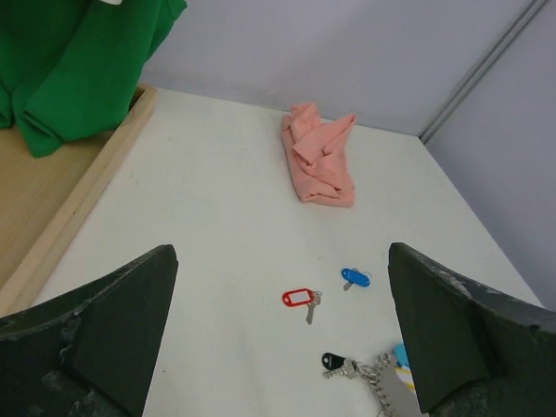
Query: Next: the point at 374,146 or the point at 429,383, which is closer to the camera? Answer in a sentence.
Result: Of the two, the point at 374,146 and the point at 429,383, the one nearest the camera is the point at 429,383.
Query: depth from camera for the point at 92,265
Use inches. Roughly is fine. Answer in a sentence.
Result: The camera is separated from the point at 92,265 by 17 in.
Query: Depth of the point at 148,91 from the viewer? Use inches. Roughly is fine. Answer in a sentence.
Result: Along the camera's viewing axis, the point at 148,91 is 23 in out.
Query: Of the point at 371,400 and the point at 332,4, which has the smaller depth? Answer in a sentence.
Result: Of the point at 371,400 and the point at 332,4, nearest the camera position is the point at 371,400.
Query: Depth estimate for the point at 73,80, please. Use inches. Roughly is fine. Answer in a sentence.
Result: From where the picture was taken, the point at 73,80 is about 19 in away.
